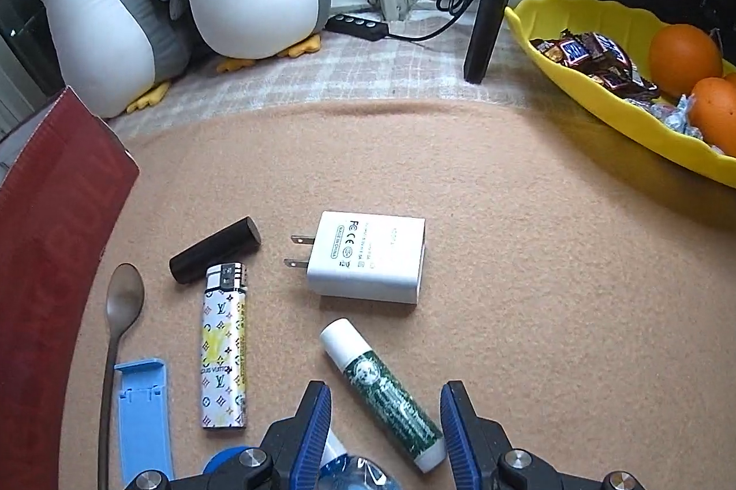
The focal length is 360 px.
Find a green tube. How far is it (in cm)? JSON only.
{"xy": [383, 395], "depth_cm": 13.3}
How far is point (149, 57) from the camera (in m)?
0.23
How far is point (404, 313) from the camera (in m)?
0.16
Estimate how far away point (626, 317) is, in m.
0.15
